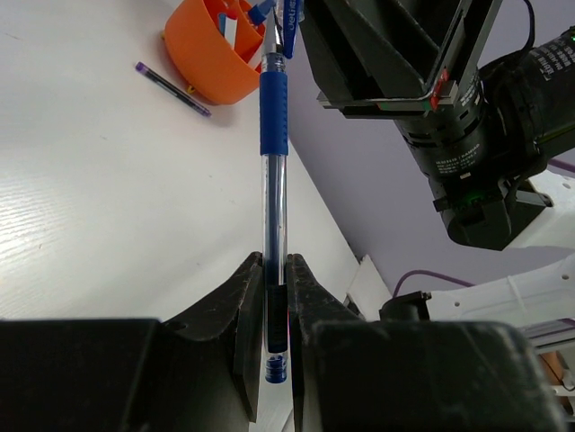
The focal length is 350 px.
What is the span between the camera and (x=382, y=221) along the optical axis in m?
0.764

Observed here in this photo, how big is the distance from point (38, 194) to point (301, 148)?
1.898 ft

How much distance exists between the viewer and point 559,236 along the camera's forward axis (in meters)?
0.304

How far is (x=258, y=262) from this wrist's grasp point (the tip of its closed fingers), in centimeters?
2.1

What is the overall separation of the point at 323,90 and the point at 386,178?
57.6cm

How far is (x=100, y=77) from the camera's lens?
1.194 ft

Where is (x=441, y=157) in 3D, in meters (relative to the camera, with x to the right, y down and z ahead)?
(0.105, -0.044, 0.242)

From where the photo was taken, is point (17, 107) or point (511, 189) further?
point (17, 107)

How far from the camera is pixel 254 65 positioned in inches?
19.26

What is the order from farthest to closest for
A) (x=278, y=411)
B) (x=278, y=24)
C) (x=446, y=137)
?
(x=278, y=411)
(x=446, y=137)
(x=278, y=24)

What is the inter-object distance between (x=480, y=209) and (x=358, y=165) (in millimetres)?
500

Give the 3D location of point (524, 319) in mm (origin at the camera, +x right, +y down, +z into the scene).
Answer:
(276, 115, 411)

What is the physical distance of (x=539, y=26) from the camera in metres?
0.555

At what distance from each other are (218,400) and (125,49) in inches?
18.21

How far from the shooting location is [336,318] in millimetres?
80

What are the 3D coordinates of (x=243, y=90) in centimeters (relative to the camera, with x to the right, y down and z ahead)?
(-6.5, -18.4, 49.5)

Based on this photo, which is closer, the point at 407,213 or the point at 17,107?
the point at 17,107

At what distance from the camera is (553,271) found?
0.407m

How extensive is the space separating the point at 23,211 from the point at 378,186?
62.7 cm

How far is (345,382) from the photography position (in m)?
0.031

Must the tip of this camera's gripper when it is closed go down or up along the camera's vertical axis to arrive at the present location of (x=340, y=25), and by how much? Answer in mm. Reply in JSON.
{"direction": "up", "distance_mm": 96}

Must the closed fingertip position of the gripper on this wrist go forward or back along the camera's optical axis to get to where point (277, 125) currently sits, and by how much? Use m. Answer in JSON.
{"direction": "back", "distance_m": 0.026}

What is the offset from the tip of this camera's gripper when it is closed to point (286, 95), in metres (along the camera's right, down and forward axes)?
(0.004, -0.061, -0.023)

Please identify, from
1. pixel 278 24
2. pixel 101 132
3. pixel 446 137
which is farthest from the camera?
pixel 101 132

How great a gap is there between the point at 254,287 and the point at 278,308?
24 mm

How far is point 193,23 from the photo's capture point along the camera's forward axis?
43.1 centimetres

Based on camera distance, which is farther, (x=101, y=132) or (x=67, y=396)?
(x=101, y=132)
